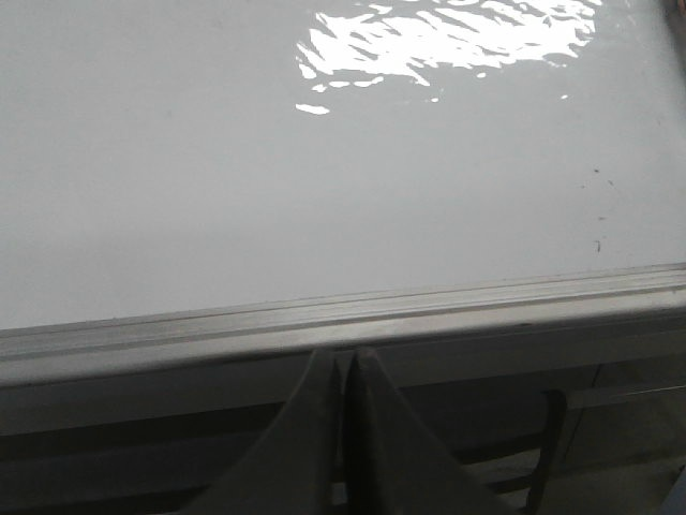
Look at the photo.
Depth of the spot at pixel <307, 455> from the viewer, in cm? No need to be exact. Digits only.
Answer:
7
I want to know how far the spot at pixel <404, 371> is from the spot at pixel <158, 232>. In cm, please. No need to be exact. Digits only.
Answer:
11
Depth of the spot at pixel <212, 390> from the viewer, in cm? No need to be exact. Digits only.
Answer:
20
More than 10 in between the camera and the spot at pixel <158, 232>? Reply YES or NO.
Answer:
NO
